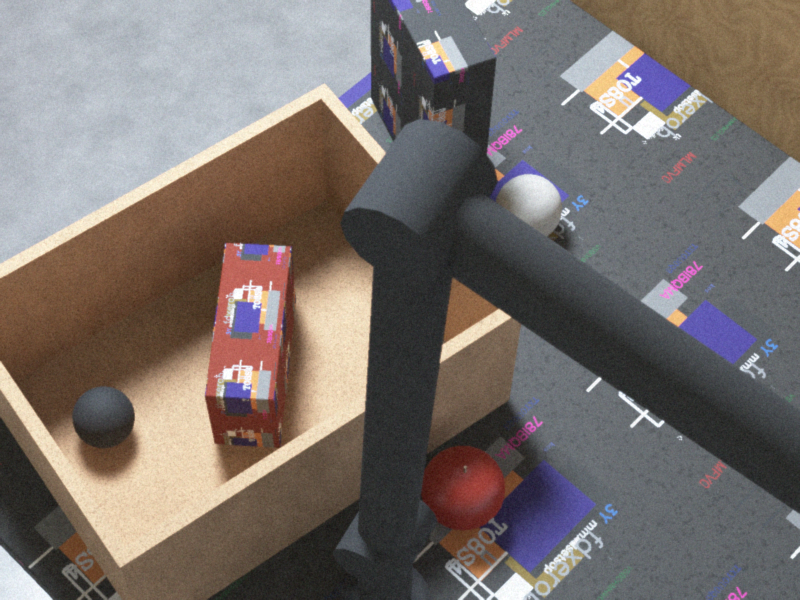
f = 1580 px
Going straight from the ball seen at column 532, row 202 to pixel column 42, row 74 covers 4.8 feet.
Going straight from the box seen at column 431, row 66 to pixel column 76, row 213 covers 4.3 feet.
Going straight from pixel column 508, row 324 to pixel column 704, row 326 covers 0.9 feet.
Going straight from pixel column 774, row 557 to pixel column 523, row 320 covers 2.3 feet.
